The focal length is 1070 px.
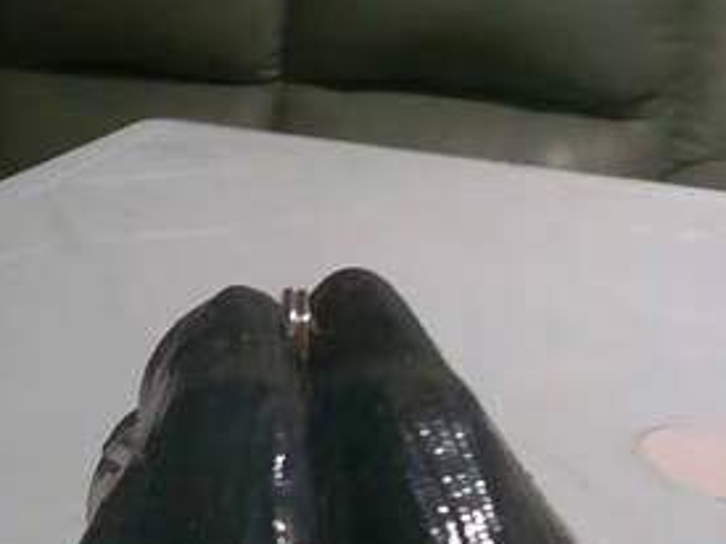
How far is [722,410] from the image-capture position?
414mm

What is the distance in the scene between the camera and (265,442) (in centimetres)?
6.8

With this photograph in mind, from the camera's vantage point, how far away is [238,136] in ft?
2.732

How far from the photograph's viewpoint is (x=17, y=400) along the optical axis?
356 millimetres

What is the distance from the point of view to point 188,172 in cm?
73.3

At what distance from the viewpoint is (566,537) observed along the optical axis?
7.0cm

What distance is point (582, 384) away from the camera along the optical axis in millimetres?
420

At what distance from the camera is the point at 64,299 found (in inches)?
17.53

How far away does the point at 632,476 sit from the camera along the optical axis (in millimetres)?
358

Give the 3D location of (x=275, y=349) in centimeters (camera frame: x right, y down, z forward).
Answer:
(-0.7, 0.6, 8.1)

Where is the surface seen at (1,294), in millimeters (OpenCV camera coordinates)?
(-155, 10, 444)
